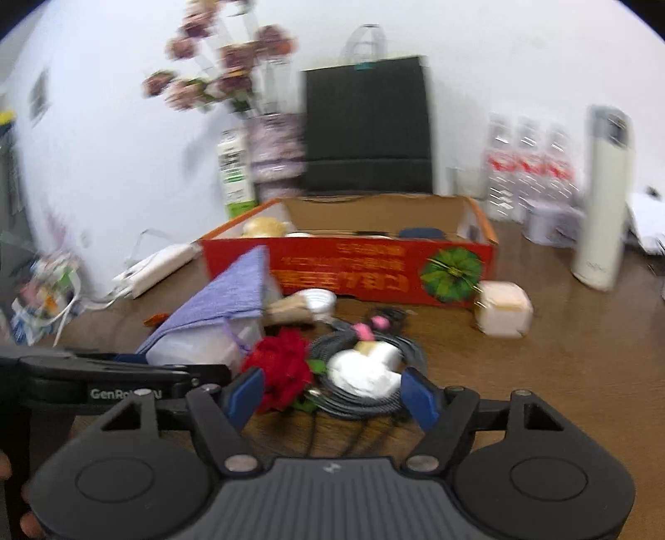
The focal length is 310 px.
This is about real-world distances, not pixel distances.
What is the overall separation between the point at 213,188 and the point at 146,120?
405 millimetres

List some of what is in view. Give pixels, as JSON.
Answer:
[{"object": "coiled grey cable", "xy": [413, 353]}]

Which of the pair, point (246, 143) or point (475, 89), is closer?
point (475, 89)

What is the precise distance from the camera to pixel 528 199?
48.1 centimetres

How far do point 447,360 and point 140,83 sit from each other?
120.7 centimetres

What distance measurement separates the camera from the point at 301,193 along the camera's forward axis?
2.200 ft

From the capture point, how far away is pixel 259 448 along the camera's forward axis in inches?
6.72

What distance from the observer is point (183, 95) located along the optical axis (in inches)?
18.63

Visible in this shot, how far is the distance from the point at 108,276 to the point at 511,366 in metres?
1.673

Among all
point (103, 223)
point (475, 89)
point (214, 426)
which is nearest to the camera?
point (214, 426)

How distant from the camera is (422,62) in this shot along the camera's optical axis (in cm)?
42.2

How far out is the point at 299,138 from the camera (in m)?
0.604

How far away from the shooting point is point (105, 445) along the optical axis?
5.0 centimetres

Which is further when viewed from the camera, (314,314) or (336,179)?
(336,179)

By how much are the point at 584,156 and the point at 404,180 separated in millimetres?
443

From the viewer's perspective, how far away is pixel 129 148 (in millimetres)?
868

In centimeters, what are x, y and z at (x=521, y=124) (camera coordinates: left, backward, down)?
(-39.5, -49.6, -36.5)

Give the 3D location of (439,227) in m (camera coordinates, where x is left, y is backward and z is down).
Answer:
(-0.171, -0.483, -0.112)
